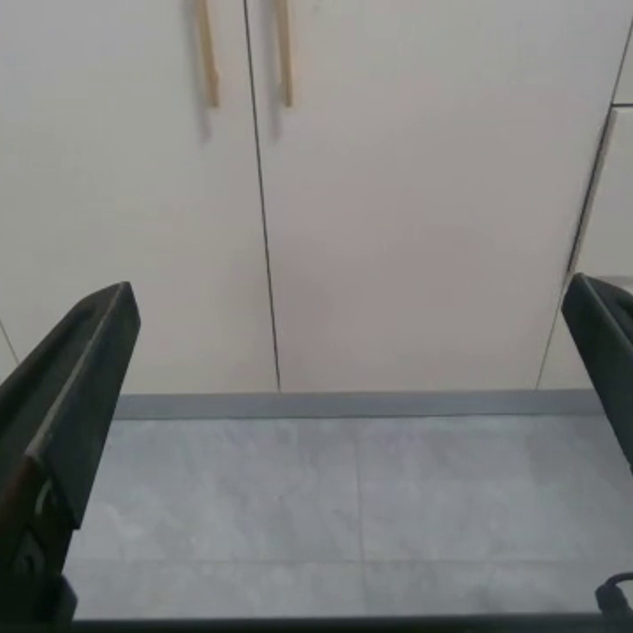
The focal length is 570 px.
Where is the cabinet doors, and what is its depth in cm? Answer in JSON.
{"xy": [419, 194], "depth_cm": 74.3}
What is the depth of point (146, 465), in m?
0.98
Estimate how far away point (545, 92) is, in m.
0.67
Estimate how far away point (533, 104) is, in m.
0.67
